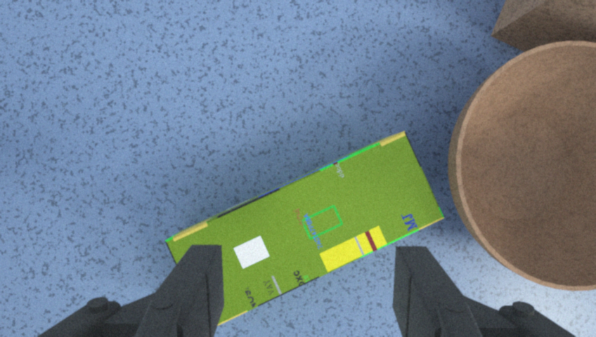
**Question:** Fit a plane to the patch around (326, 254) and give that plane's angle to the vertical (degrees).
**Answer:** 90 deg

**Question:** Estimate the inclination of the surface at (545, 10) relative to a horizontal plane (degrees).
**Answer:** 90 deg

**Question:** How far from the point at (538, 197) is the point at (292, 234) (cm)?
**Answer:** 14.6cm

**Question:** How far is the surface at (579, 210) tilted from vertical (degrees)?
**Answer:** 39 deg

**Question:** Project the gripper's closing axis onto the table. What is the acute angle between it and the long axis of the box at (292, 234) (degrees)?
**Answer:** 25 deg

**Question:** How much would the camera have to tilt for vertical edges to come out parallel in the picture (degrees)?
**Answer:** 86 deg

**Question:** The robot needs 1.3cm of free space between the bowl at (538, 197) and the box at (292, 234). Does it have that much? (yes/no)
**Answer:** No

